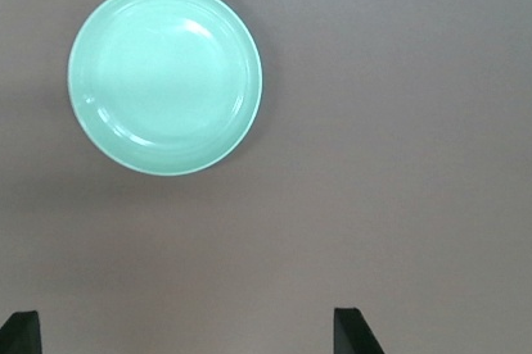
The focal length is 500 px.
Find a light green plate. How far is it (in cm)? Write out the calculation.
Position in the image: (163, 62)
Opposite edges: (96, 10), (233, 147)
Span in pixels = sqrt((233 - 96)^2 + (147 - 10)^2) = 194 px
Real span: about 19.7 cm
Depth = focal length * real span / span in pixels = 500 * 19.7 / 194 = 50.8 cm
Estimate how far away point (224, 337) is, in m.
0.60
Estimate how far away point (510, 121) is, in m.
0.53
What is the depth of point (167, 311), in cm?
59.4
